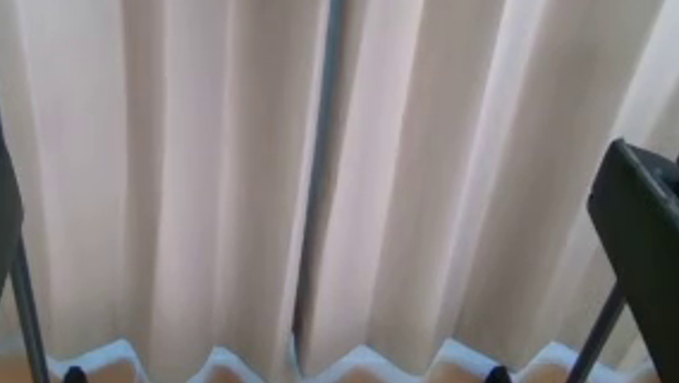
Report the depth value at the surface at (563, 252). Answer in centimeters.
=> 125.7 centimeters.
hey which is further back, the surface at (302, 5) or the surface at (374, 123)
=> The surface at (374, 123).
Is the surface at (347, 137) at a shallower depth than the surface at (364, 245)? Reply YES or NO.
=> YES.
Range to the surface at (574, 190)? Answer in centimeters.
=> 118.6 centimeters.
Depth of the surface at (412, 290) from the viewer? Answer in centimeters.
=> 130.4 centimeters.
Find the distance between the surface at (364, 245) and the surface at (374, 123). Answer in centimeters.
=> 24.3 centimeters.
